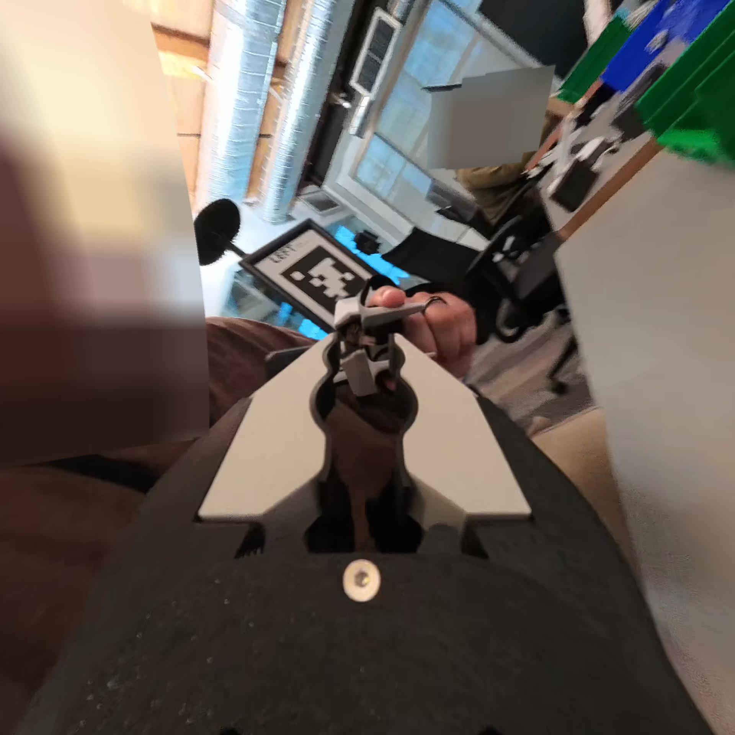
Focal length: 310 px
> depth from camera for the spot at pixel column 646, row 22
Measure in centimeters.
I'd estimate 100.7 cm.
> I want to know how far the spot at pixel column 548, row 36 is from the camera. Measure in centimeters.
Close to 253.7 cm.
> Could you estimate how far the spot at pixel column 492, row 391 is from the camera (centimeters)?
212.3 cm or so.
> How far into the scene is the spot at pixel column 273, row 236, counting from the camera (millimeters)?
3649 mm from the camera.
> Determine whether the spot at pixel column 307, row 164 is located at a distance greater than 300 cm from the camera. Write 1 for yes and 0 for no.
1
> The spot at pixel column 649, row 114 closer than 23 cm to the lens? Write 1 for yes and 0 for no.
0
